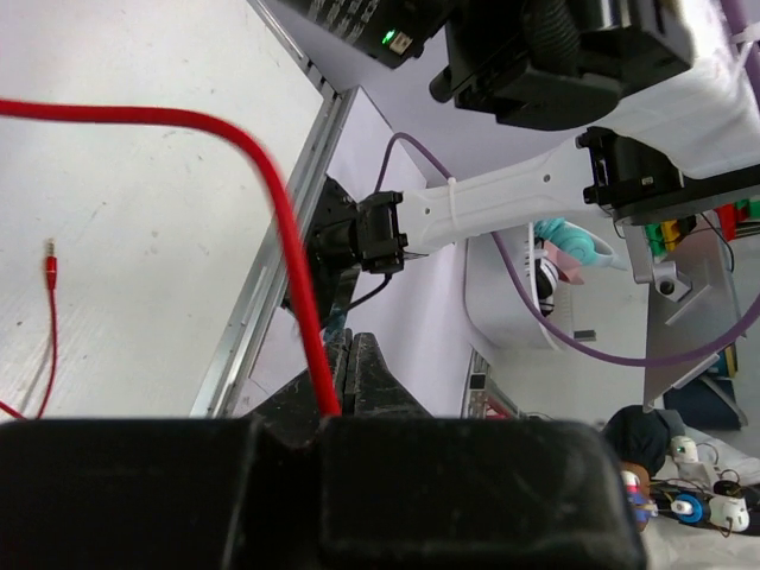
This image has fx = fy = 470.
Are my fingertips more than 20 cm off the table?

Yes.

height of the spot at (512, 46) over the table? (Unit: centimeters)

Its height is 36 cm.

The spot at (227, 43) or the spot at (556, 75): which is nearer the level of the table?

It's the spot at (227, 43).

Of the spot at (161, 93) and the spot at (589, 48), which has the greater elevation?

The spot at (589, 48) is higher.

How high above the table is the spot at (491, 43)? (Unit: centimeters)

It's 36 cm up.

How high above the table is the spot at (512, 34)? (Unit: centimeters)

Its height is 36 cm.

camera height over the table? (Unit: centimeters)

It's 40 cm up.

